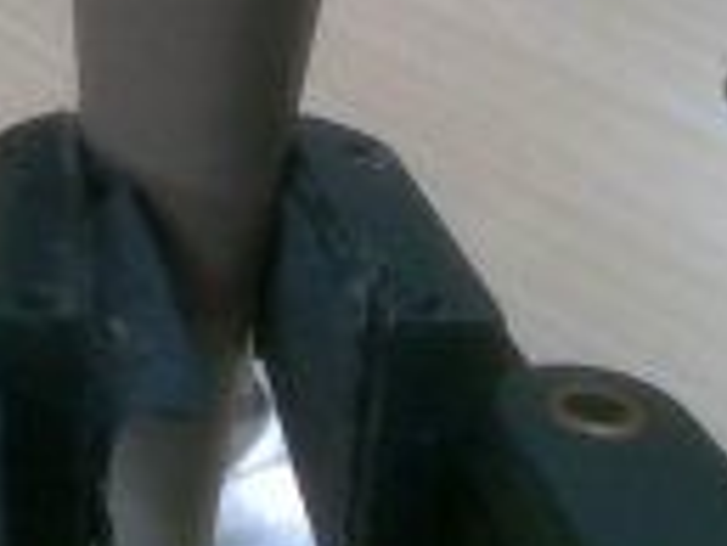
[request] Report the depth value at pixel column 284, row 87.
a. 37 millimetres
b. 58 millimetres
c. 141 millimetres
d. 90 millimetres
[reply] d
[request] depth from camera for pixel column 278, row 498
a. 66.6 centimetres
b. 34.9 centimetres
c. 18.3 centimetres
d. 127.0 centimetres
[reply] b
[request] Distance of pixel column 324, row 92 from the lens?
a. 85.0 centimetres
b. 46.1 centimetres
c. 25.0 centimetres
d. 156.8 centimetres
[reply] b
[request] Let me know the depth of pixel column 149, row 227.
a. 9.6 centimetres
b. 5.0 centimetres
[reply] a
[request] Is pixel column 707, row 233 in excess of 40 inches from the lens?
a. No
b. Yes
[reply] a
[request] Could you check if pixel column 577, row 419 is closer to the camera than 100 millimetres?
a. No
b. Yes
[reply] b
